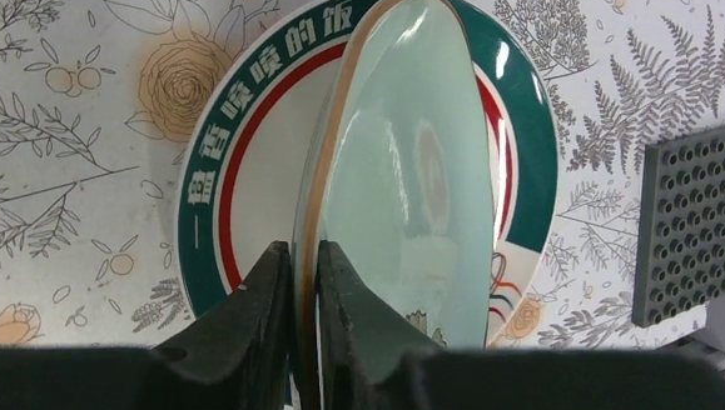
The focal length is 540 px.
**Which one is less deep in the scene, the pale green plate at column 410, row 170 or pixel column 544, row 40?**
Of the pale green plate at column 410, row 170 and pixel column 544, row 40, nearest the camera position is the pale green plate at column 410, row 170.

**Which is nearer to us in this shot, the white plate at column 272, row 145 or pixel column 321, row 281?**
Between pixel column 321, row 281 and the white plate at column 272, row 145, the nearer to the camera turns out to be pixel column 321, row 281.

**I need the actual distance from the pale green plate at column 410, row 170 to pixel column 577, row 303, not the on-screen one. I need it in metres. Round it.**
The vector from the pale green plate at column 410, row 170 to pixel column 577, row 303 has a length of 0.23 m.

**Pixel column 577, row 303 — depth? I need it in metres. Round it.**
The distance between the lens and pixel column 577, row 303 is 0.37 m.

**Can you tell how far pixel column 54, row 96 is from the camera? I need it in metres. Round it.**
From the lens, pixel column 54, row 96 is about 0.19 m away.

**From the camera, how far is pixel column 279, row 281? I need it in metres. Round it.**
Pixel column 279, row 281 has a depth from the camera of 0.12 m.

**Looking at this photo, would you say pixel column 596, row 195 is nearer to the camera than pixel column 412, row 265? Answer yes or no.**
no

